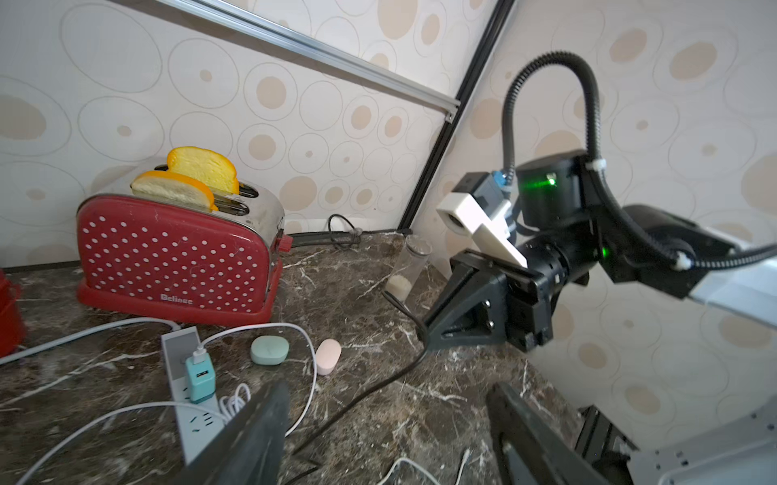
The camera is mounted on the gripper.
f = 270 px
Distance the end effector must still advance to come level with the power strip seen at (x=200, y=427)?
141 millimeters
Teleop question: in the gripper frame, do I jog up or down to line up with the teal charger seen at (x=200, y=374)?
down
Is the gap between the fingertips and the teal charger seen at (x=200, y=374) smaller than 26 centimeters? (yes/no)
no
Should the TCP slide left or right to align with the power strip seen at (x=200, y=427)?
left
